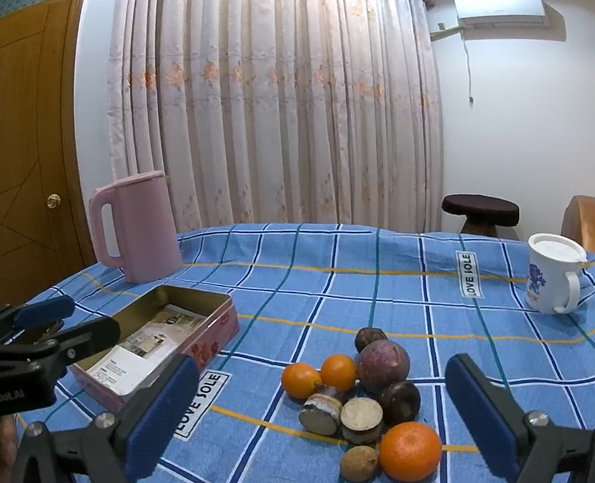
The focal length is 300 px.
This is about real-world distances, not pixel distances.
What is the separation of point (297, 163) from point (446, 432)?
57.87 inches

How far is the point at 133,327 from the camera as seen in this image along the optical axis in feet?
1.23

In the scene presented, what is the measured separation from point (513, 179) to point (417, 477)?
260.6 centimetres

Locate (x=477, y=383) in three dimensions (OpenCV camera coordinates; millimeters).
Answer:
(59, 45, 76)

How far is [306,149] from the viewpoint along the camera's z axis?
1.56 metres

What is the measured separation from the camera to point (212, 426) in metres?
0.22

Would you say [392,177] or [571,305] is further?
[392,177]

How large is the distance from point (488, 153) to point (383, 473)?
265.6 centimetres

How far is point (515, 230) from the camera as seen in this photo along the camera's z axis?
204.1cm

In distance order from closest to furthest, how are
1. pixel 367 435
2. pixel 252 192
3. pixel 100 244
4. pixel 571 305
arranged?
pixel 367 435, pixel 571 305, pixel 100 244, pixel 252 192

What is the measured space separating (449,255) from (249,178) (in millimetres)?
1136

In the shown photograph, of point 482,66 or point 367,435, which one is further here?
point 482,66

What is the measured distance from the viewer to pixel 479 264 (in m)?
0.42

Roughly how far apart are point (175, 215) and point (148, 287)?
2.393ft

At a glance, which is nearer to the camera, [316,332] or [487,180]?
[316,332]

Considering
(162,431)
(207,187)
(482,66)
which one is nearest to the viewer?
(162,431)

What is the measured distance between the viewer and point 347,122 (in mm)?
1631

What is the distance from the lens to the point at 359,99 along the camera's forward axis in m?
1.70

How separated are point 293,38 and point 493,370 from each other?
1638mm

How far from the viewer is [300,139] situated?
4.996 feet

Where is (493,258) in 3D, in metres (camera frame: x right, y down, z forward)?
(0.326, 0.021, 0.419)

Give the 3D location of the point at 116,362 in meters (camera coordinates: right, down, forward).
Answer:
(-0.238, 0.147, 0.309)

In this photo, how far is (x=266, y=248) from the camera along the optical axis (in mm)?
581
